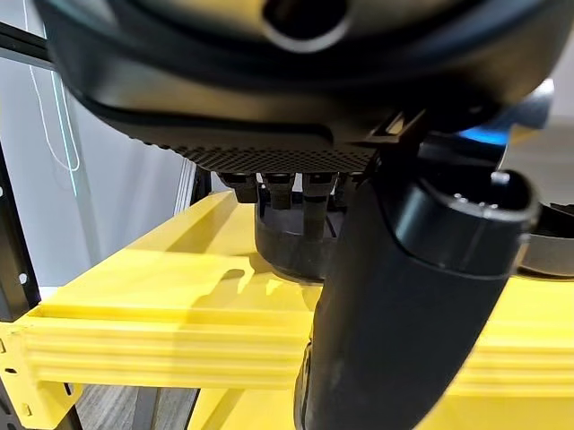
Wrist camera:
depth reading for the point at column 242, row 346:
7 in
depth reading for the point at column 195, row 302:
8 in
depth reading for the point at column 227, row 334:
7 in
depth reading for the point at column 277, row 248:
9 in
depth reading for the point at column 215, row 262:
10 in
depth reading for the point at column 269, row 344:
7 in
